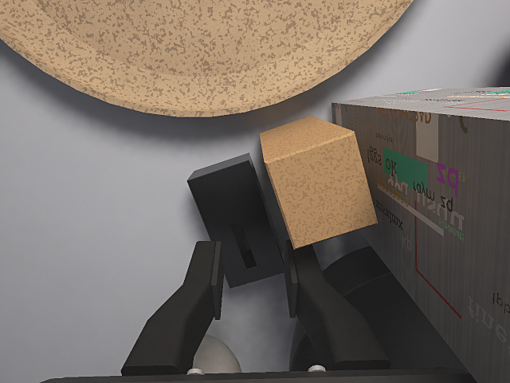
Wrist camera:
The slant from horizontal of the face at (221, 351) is 83°.
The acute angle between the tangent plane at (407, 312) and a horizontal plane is 0°.
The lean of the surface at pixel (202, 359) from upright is 13°.
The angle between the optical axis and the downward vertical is 16°.
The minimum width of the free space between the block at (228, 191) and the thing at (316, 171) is 0.01 m.
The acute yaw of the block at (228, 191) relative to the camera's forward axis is 17°.
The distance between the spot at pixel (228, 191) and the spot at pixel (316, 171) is 0.08 m.
